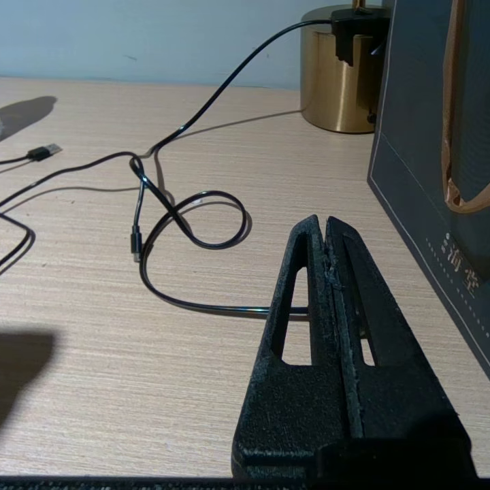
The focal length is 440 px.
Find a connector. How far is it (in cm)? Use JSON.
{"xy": [43, 152], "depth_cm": 43.6}
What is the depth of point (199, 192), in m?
0.393
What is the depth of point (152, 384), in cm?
25.2
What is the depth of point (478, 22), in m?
0.208
